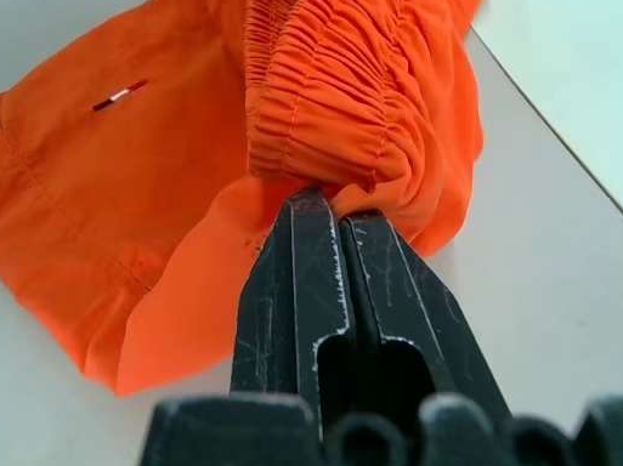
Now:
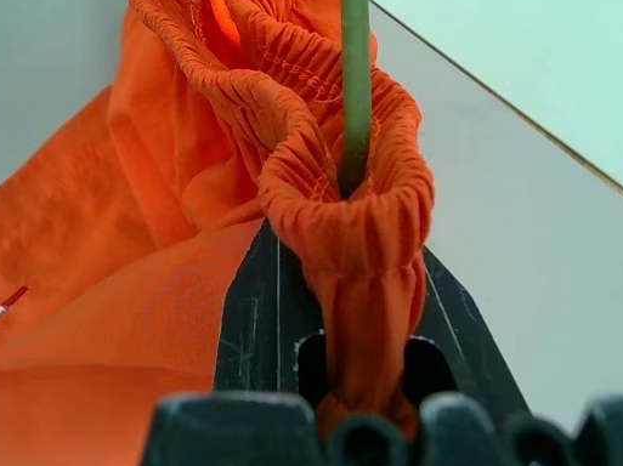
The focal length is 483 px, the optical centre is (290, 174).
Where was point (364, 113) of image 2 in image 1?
moved
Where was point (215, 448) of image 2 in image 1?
on the gripper
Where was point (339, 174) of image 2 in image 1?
moved
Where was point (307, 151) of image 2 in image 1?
moved
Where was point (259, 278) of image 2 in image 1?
on the gripper
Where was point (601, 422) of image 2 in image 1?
on the gripper
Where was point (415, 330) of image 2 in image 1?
on the gripper
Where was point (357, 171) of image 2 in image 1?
moved
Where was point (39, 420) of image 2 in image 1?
out of view
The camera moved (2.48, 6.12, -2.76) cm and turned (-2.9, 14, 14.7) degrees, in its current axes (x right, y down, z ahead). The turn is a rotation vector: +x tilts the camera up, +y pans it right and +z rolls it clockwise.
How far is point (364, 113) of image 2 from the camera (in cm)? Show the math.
In image 1: it moved, so can't triangulate
Estimated depth ≈ 7.1 cm
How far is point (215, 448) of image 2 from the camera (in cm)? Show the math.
In image 1: it moves with the camera, so can't triangulate
Estimated depth ≈ 4.5 cm
